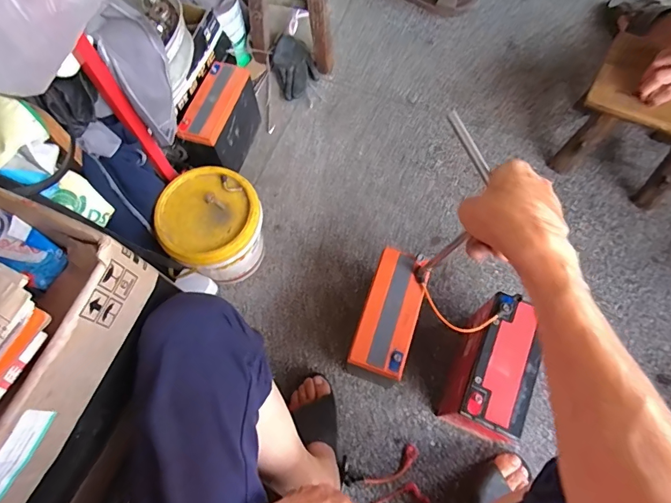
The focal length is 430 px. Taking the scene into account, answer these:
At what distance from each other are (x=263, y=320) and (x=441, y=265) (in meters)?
0.351

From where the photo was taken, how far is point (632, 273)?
827mm

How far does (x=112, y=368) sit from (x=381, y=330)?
0.352 metres

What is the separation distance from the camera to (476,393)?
0.584 meters

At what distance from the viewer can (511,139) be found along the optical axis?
948 millimetres

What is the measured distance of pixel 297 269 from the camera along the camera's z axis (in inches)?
32.77

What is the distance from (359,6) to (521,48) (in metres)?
0.426

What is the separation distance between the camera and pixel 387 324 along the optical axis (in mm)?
623

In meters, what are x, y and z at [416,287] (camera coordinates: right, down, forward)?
(0.116, 0.053, 0.643)

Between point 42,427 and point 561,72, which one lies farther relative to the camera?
point 561,72

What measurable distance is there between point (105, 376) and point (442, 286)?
0.591 m

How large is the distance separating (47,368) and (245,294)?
0.501 meters

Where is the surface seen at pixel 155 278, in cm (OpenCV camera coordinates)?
(-18.0, 2.7, 41.9)

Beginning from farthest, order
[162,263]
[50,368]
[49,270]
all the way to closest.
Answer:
[162,263], [49,270], [50,368]

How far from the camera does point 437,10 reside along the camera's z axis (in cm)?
109.0

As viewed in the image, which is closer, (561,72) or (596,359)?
(596,359)

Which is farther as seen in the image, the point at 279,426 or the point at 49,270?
the point at 279,426

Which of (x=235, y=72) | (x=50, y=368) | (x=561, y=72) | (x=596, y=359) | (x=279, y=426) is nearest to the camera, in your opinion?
(x=596, y=359)

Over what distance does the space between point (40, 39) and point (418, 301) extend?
0.534 meters

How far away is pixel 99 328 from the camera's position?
1.168 feet

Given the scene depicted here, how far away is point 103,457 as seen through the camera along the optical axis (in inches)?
17.53

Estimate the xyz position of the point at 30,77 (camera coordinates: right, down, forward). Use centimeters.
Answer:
(-21.1, -12.0, 27.6)

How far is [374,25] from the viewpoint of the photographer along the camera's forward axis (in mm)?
1092
